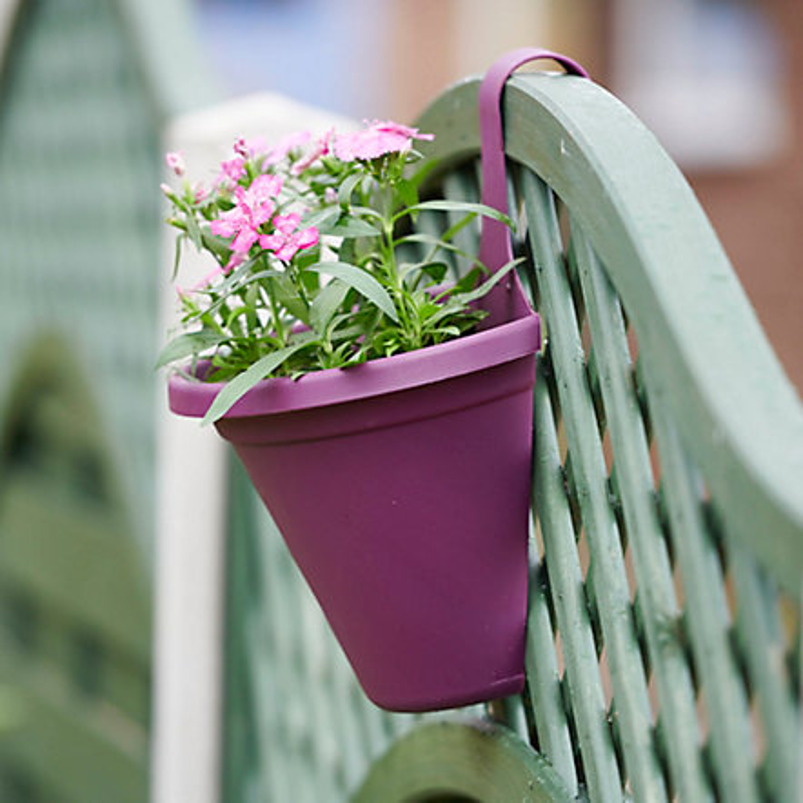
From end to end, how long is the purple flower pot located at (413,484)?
~0.35 meters
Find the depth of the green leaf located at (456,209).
~1.24 meters
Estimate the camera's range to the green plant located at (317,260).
~1.26 meters
